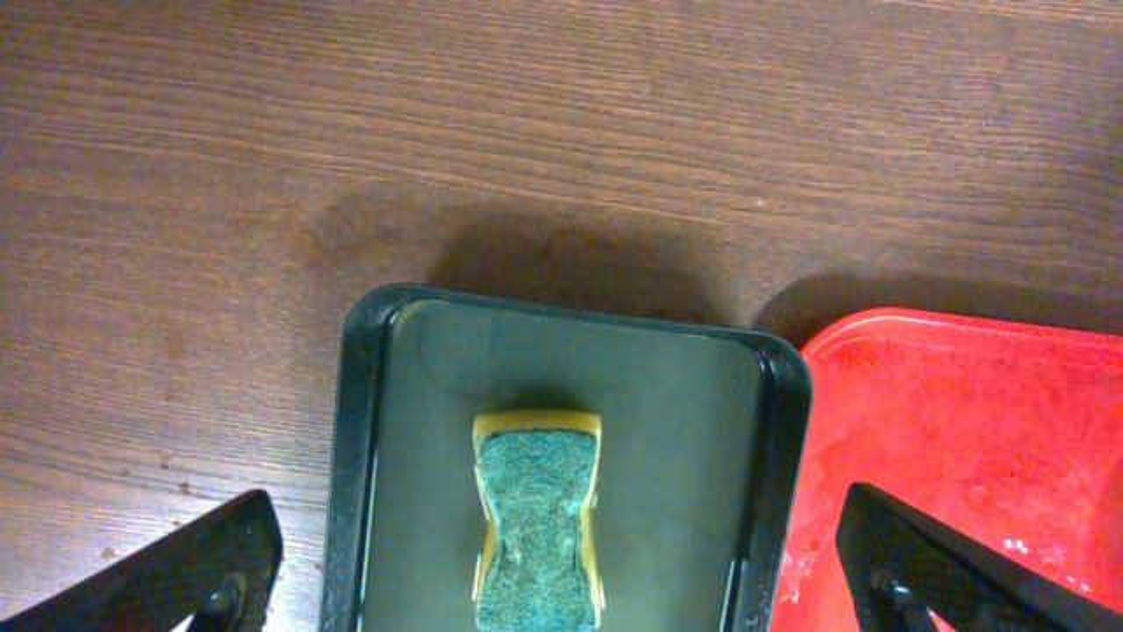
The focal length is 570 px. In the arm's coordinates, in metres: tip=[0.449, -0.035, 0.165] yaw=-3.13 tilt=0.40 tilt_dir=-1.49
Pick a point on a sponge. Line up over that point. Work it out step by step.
Sponge: pixel (536, 590)
Where the gripper would land: (572, 371)
Offset right in the picture: about -0.015 m
Offset up in the picture: about -0.092 m
Picture right, in the arm's axes = (cos(yaw), sin(yaw)) = (cos(-3.13), sin(-3.13)) = (-1.000, -0.012)
Picture up, in the arm's axes = (-sin(yaw), cos(yaw)) = (0.012, -1.000)
Move = offset right * picture right + offset up * picture up = -0.015 * (-1.000, -0.012) + (-0.092) * (0.012, -1.000) = (0.014, 0.092) m
Goal = tip + move = (0.449, -0.035) + (0.014, 0.092) = (0.463, 0.057) m
Length of the move = sqrt(0.014^2 + 0.092^2) = 0.093 m
Lined up before moving (within 0.02 m)? 0.093 >= 0.02, so no
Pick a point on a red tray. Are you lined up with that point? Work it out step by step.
Red tray: pixel (969, 413)
Where the gripper would land: (572, 371)
Offset right in the picture: about 0.186 m
Offset up in the picture: about -0.019 m
Picture right, in the arm's axes = (cos(yaw), sin(yaw)) = (cos(-3.13), sin(-3.13)) = (-1.000, -0.012)
Picture up, in the arm's axes = (-sin(yaw), cos(yaw)) = (0.012, -1.000)
Move = offset right * picture right + offset up * picture up = 0.186 * (-1.000, -0.012) + (-0.019) * (0.012, -1.000) = (-0.186, 0.017) m
Goal = tip + move = (0.449, -0.035) + (-0.186, 0.017) = (0.263, -0.018) m
Length of the move = sqrt((-0.186)^2 + 0.017^2) = 0.187 m
Lined up (within 0.02 m)? 0.187 >= 0.02, so no
